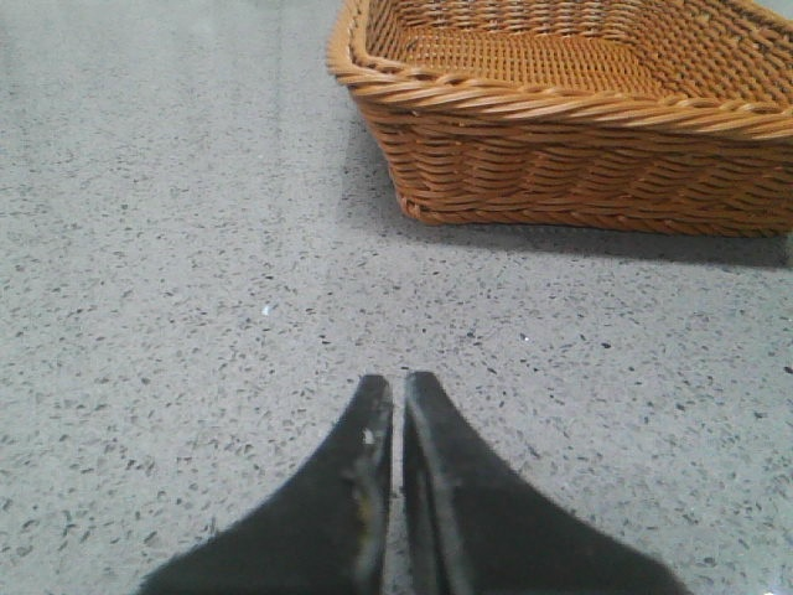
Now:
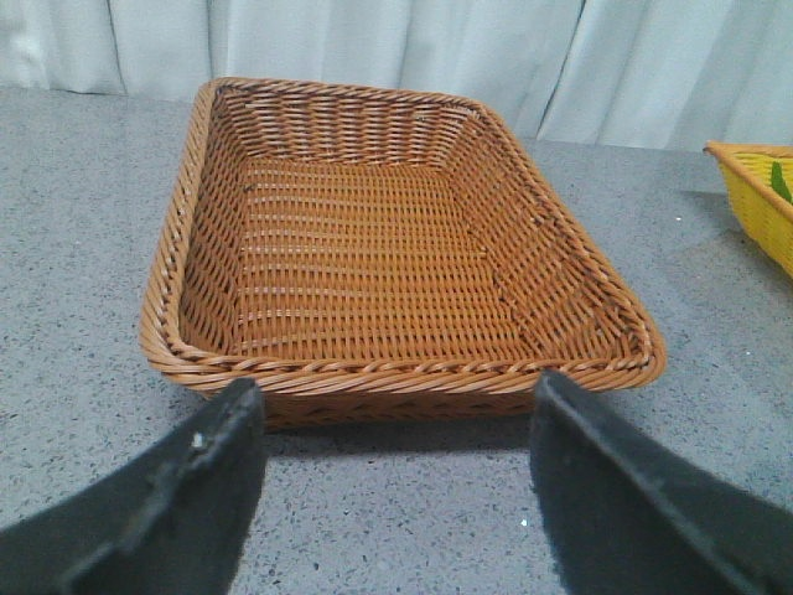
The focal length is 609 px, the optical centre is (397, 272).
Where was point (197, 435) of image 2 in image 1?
on the gripper
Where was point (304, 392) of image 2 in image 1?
[516, 118]
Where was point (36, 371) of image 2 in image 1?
[206, 161]
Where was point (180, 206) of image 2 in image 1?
out of view
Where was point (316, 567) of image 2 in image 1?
[523, 337]
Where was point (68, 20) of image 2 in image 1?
out of view
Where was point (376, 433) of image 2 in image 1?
[577, 237]
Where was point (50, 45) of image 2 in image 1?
out of view
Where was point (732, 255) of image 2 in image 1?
out of view
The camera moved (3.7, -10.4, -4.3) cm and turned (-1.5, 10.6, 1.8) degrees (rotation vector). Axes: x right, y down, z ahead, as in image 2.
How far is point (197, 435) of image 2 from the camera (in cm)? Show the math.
Same point in image 1: it moves with the camera, so can't triangulate
Estimated depth ≈ 8.7 cm
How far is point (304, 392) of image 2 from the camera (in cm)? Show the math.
Same point in image 1: (516, 118)
Lens distortion: small
With the camera's turn undone = (516, 118) rotated by (1.5, -10.6, -1.8) degrees = (397, 102)
Parallax in y = 102 − 392 = -290 px
Pixels from centre = 102 − 272 = -170 px
Depth = (focal length × move down − pixels from centre × move ahead) ÷ parallax = (609 × (-10.4) − (-170) × (-4.3)) ÷ (-290) = (-6333.6 − 731) ÷ (-290) = -7064.6 ÷ (-290) = 24.4 cm
